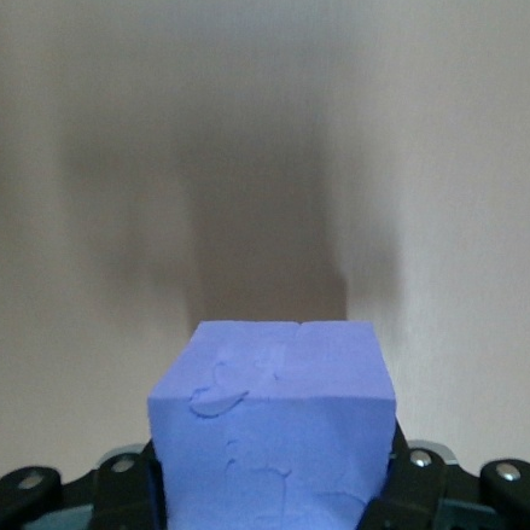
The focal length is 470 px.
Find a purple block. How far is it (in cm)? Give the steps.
Location: (273, 414)
Endpoints: (151, 425), (394, 425)
Size in pixels = 394 − 151 = 243 px
Physical size ≈ 5.9 cm
Depth = focal length × physical size / size in pixels = 470 × 5.9 / 243 = 11.4 cm
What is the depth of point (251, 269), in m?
0.207
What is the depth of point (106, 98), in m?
0.200
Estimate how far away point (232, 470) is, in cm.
11.2
